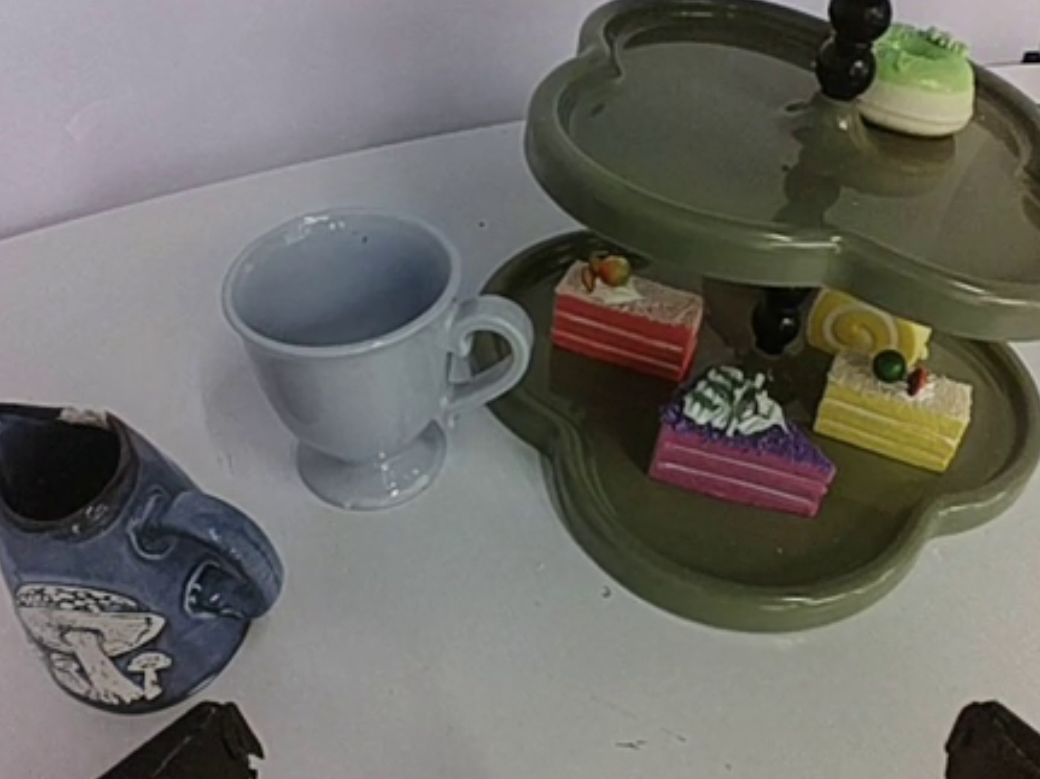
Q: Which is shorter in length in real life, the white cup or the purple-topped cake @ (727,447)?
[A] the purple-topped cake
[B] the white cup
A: A
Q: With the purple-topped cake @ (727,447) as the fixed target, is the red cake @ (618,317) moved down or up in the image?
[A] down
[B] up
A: A
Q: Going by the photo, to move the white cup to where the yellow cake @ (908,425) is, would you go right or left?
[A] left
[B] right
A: B
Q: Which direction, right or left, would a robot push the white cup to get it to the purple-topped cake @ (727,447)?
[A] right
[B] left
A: A
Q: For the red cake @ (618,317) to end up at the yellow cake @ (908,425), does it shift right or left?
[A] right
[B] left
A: A
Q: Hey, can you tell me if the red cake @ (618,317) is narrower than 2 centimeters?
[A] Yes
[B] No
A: B
